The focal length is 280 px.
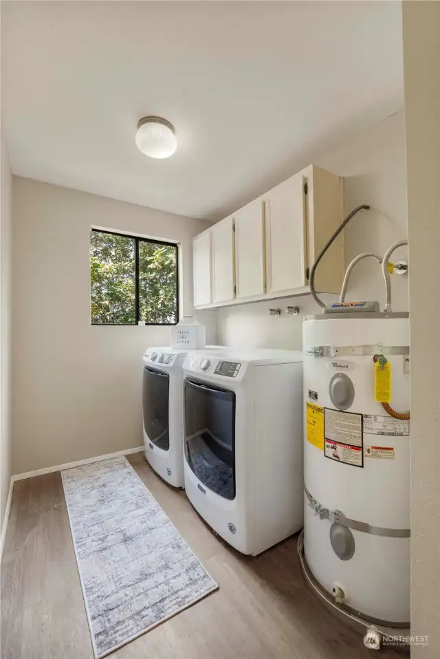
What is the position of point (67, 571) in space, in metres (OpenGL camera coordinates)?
(-0.78, -1.24, -1.43)

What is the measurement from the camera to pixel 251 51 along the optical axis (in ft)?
4.31

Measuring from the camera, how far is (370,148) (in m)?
1.83

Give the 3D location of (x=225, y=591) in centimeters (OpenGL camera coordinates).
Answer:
(3, -122, -131)

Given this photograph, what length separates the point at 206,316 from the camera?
3342mm

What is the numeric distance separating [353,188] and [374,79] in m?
0.59

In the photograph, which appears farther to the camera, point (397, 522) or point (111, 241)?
point (111, 241)

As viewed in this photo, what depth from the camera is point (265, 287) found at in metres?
2.21

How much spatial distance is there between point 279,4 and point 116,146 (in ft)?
4.15

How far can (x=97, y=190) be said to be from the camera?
264 cm

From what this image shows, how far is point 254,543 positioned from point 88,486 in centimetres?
144

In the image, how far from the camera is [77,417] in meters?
2.60

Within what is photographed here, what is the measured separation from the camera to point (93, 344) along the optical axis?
2699 mm

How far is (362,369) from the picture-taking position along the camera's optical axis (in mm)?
1161

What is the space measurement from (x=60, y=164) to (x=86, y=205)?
0.49 meters

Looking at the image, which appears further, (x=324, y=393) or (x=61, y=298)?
(x=61, y=298)

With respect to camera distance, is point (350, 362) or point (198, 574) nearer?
point (350, 362)

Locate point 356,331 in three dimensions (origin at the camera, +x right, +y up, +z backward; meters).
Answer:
(0.57, -0.01, -1.17)

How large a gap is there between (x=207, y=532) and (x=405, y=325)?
1615 millimetres

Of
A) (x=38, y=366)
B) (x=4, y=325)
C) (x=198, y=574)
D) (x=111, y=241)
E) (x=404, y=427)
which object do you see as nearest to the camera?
(x=404, y=427)

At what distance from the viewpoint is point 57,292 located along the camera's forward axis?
253cm

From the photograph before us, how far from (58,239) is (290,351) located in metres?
2.25

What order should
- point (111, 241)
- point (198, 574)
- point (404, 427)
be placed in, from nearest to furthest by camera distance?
point (404, 427)
point (198, 574)
point (111, 241)
